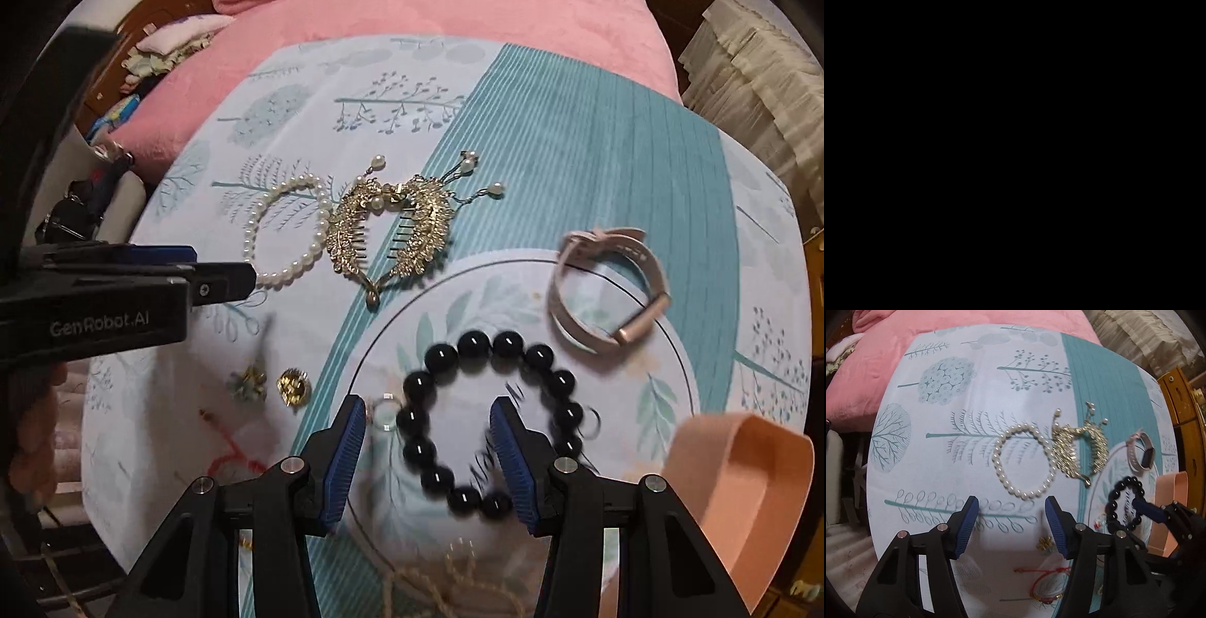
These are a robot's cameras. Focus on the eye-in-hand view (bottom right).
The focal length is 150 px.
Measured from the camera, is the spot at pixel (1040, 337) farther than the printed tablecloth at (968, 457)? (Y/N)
Y
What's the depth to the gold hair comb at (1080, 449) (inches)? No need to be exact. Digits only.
6
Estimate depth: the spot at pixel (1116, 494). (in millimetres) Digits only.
141
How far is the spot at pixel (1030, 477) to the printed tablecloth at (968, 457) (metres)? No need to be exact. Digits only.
0.06
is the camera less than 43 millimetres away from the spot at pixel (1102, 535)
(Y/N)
N
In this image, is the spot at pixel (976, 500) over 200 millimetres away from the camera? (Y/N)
N
